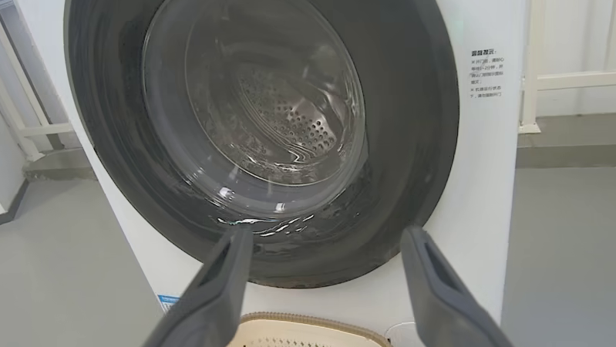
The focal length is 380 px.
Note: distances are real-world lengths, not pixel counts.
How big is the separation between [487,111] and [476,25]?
83 millimetres

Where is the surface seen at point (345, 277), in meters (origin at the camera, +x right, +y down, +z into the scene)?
(0.045, 0.131, 0.471)

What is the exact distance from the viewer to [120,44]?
0.450 metres

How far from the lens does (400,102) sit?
1.174ft

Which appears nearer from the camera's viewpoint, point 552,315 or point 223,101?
point 223,101

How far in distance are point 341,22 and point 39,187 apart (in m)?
1.789

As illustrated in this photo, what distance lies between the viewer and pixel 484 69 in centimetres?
35.2

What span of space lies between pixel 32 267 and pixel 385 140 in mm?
1164

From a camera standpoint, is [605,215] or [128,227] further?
[605,215]

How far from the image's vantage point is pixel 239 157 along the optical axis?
1.733 ft

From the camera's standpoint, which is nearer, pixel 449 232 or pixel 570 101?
pixel 449 232

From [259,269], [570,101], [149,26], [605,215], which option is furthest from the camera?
[570,101]

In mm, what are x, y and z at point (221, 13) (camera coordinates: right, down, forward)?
(-99, -181, 427)

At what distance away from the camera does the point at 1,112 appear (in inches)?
60.50

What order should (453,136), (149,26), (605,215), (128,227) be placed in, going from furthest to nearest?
(605,215) → (128,227) → (149,26) → (453,136)

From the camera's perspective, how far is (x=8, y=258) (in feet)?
3.800

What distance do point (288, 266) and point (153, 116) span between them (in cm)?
26.9

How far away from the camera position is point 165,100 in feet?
1.637

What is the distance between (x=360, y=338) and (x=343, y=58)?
382mm

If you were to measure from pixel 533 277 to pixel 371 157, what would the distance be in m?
0.547

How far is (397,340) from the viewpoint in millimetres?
559

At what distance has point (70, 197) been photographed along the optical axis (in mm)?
1510

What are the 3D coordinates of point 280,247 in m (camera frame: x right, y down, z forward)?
(-0.038, 0.099, 0.501)
